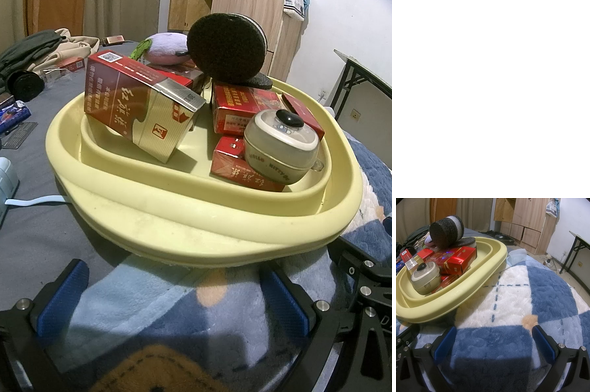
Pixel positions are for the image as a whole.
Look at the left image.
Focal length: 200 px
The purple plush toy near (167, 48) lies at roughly 151 mm from the camera.
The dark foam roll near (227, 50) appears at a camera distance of 131 mm.
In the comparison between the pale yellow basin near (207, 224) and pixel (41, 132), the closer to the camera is the pale yellow basin near (207, 224).
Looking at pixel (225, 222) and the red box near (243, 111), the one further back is the red box near (243, 111).
